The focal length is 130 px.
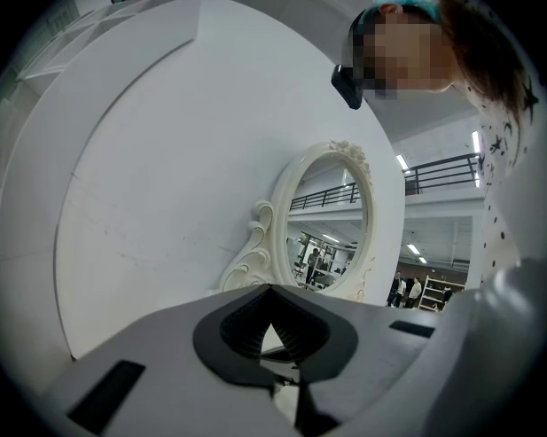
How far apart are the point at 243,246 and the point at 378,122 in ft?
4.53

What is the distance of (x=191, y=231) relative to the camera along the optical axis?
33.6 centimetres

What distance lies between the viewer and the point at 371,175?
64.0cm

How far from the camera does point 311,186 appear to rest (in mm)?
466

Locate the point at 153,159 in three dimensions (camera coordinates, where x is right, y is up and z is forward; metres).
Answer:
(-0.348, 0.175, 0.294)

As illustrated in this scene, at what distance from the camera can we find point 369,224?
1.870 feet

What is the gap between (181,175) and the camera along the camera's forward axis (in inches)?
12.85

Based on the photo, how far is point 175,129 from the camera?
0.32 meters

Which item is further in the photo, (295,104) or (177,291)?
(295,104)

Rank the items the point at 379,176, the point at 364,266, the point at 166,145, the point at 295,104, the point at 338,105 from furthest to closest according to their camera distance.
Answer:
1. the point at 379,176
2. the point at 338,105
3. the point at 364,266
4. the point at 295,104
5. the point at 166,145

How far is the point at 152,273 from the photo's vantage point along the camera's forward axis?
288mm

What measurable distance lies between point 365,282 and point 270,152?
2.379 feet

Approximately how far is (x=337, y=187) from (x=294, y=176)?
24.5 cm

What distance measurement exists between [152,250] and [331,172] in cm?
67.0

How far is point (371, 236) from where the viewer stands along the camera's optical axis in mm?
550

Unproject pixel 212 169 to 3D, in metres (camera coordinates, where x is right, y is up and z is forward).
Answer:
(-0.177, 0.143, 0.357)

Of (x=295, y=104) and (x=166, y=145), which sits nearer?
(x=166, y=145)

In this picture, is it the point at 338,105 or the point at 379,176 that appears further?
the point at 379,176

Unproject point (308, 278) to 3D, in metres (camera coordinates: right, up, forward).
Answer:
(0.126, -0.219, 0.453)

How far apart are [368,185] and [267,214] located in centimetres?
52.6

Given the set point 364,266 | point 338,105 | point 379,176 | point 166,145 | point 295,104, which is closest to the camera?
point 166,145

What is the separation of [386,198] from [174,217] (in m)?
1.09

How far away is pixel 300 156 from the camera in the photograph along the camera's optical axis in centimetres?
41.6
